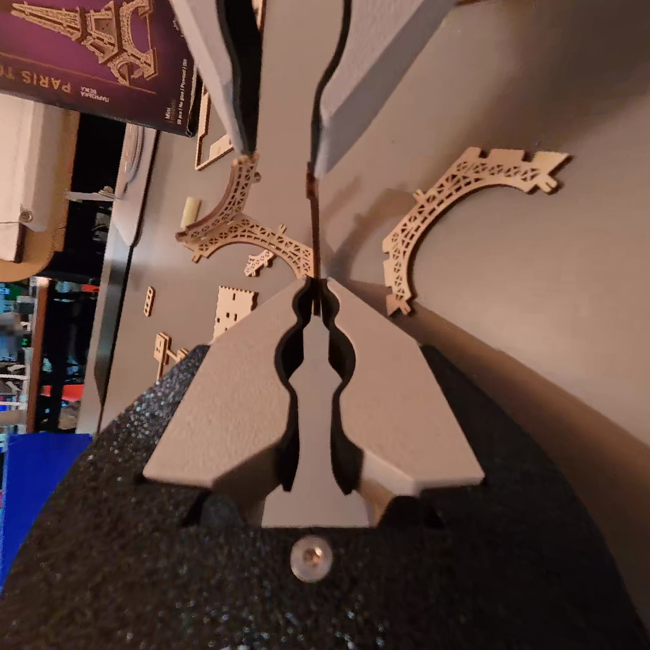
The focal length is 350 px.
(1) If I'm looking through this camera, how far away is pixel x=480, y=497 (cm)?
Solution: Looks like 6.3 centimeters.
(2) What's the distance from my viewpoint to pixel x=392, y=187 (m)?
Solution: 0.137 meters, roughly.
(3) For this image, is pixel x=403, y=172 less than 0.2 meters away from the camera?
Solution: yes
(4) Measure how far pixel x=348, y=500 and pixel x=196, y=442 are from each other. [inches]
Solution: Estimated: 3.8 inches.
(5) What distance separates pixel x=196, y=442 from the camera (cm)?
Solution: It's roughly 7.0 centimeters from the lens.
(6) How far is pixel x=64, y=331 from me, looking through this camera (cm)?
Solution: Approximately 166.1 centimeters.
